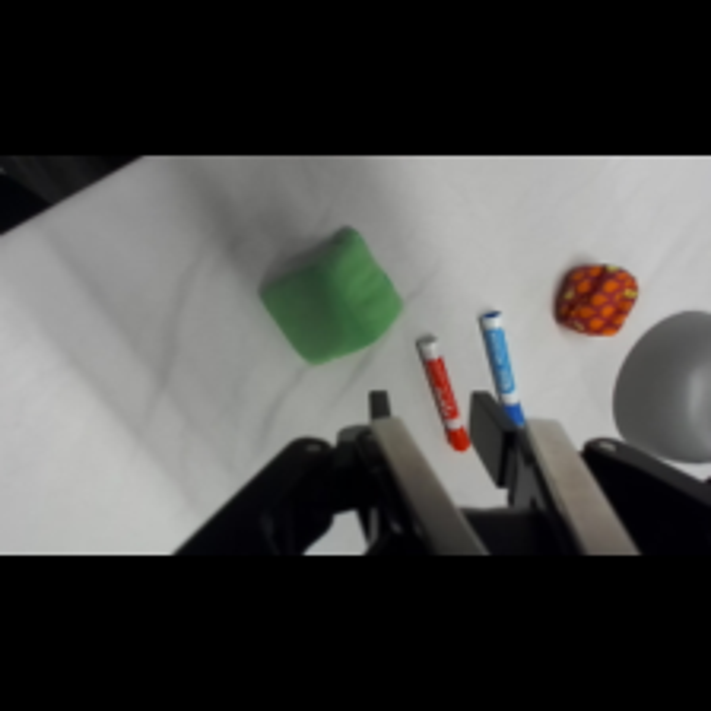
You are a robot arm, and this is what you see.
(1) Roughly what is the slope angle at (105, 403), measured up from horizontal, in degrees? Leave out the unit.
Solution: 0
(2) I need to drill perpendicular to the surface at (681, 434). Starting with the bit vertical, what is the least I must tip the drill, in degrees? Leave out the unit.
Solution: 33
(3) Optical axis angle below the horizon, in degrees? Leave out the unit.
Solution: 72
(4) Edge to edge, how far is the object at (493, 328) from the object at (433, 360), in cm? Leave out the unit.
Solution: 4.3
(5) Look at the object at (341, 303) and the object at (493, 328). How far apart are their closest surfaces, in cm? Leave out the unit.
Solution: 8.2
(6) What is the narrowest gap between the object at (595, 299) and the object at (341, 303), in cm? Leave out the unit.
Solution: 15.9
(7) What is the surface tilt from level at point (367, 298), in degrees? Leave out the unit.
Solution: 36
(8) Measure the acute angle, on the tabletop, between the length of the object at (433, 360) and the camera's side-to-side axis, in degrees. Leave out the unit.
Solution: 70
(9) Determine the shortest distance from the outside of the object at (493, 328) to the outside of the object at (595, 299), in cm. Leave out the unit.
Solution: 5.6
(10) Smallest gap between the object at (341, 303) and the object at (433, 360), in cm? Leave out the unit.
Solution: 3.6
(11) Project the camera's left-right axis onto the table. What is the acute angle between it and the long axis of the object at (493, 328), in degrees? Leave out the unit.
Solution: 72
